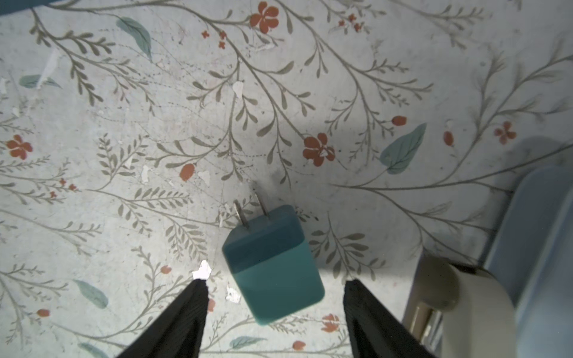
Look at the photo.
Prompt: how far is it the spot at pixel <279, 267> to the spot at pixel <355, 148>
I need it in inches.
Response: Around 3.0 in.

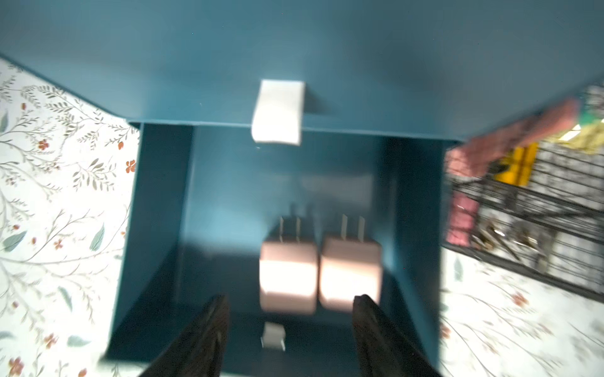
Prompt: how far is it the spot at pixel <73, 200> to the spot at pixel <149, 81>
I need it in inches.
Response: Around 12.1 in.

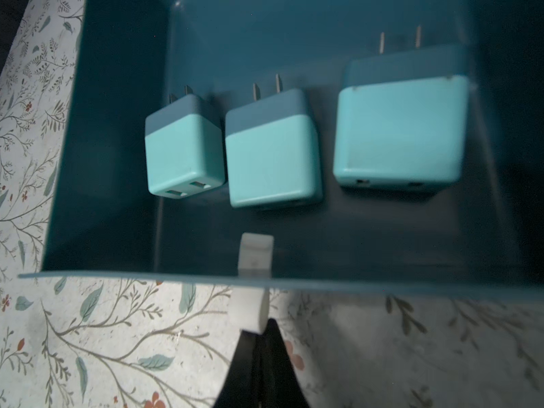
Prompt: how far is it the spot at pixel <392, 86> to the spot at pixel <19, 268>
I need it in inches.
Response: Around 13.4 in.

